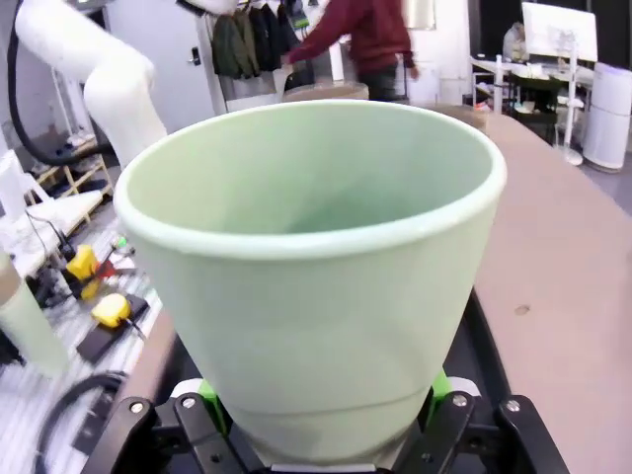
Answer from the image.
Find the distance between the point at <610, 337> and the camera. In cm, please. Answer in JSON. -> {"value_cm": 23.1}
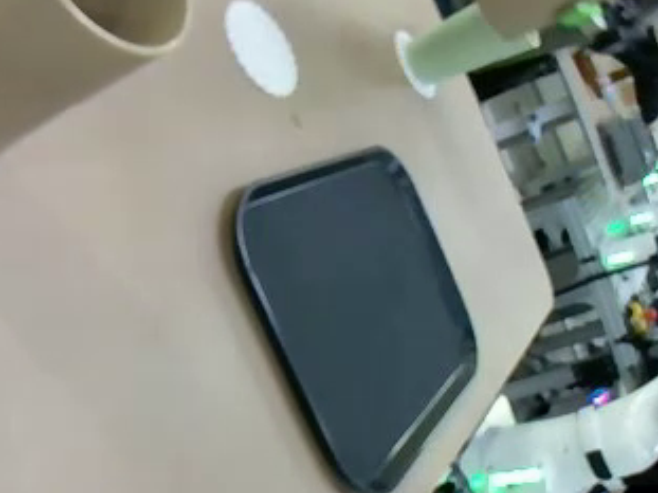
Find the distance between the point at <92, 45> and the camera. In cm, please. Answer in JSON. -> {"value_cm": 26.1}
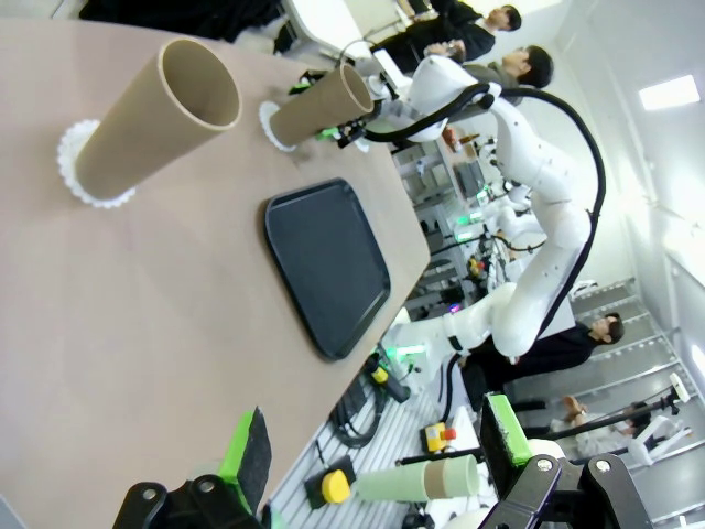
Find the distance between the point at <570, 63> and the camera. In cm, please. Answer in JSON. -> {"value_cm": 407.7}
